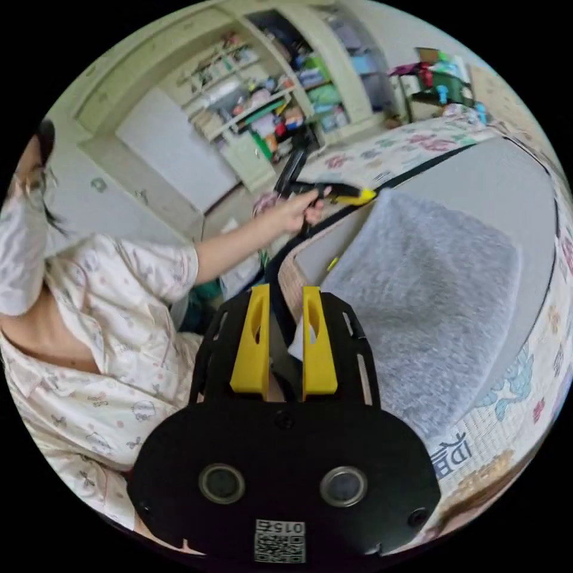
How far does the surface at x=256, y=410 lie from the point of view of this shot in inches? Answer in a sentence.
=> The photo places the surface at x=256, y=410 at a depth of 1.9 inches.
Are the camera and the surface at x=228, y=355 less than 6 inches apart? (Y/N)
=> Y
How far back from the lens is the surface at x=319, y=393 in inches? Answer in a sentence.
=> The distance from the camera to the surface at x=319, y=393 is 2.4 inches.
